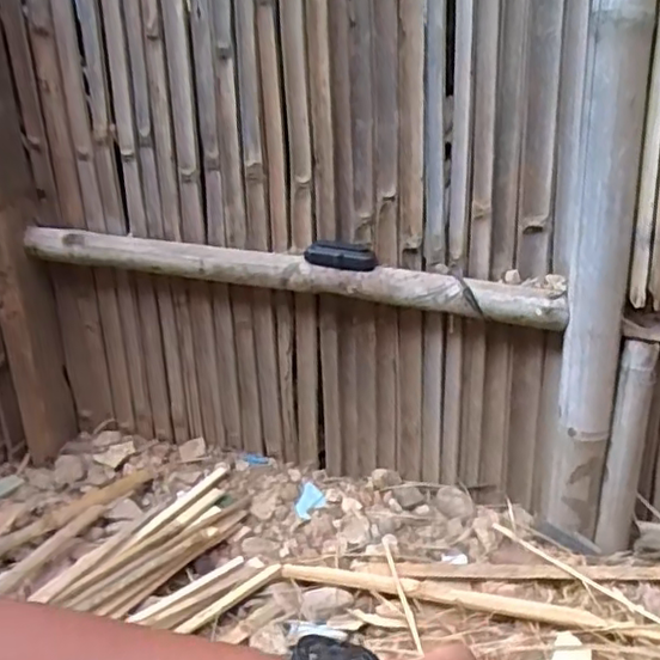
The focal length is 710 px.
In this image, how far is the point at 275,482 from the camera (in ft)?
4.154

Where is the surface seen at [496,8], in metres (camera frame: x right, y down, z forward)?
(0.227, -0.435, 0.960)

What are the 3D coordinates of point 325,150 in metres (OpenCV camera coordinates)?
(-0.006, -0.277, 1.099)

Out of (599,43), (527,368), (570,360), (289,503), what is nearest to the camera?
(599,43)

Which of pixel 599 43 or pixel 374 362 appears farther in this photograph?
pixel 374 362

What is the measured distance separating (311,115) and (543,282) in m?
0.426

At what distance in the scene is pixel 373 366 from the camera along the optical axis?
121.0 centimetres

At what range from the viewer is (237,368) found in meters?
1.283

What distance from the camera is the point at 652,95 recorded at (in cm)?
87.3

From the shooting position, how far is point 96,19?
1.106 metres

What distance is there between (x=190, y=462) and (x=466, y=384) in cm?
52.1

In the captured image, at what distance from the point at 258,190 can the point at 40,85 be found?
0.390m

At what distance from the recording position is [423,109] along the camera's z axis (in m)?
1.045

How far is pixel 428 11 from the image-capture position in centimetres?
98.3

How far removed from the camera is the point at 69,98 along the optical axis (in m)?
1.150

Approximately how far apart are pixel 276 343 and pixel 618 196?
1.959ft

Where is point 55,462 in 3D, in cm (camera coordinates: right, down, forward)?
(-51.9, 25.0, 137.0)

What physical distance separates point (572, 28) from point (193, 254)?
2.119 ft

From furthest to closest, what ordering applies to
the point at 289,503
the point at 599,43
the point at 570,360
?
1. the point at 289,503
2. the point at 570,360
3. the point at 599,43

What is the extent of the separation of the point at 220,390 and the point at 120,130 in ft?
1.556

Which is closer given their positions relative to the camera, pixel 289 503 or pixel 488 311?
pixel 488 311

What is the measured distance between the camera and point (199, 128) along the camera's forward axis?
3.586 feet

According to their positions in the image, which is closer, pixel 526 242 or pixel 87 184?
pixel 526 242
